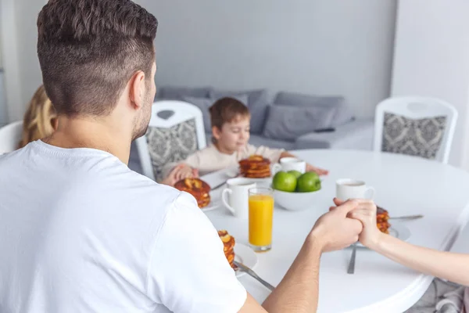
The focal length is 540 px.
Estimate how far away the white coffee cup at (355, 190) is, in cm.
162.5
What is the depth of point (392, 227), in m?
1.40
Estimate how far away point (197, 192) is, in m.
1.67
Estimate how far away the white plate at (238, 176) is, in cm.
205.7
